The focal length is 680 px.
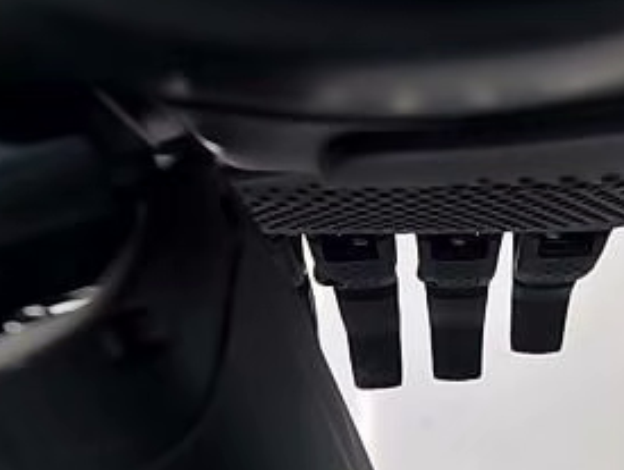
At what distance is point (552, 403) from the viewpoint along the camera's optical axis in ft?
1.517

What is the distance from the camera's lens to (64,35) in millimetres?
53

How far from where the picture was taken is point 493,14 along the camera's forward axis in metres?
0.052

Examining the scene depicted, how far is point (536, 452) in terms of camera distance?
0.454 m

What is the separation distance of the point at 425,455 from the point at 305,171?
0.449 meters

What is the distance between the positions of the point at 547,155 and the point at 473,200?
0.023 metres

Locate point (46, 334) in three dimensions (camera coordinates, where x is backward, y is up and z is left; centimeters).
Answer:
(-5.2, -0.7, 1.8)

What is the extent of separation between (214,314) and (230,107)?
17mm

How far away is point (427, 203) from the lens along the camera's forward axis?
86 mm

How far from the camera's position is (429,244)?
155 mm

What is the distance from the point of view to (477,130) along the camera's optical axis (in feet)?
0.203

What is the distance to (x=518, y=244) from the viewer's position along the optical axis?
0.161 metres

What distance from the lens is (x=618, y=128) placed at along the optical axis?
0.199 ft

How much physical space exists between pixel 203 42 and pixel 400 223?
0.047 meters

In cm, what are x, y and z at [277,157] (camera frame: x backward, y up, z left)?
(-6.4, 0.7, 0.3)

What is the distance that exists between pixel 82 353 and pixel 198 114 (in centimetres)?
2.0

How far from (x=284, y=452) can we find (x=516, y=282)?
0.126 m

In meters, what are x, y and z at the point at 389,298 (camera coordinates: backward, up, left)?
(-0.164, -0.015, -0.019)
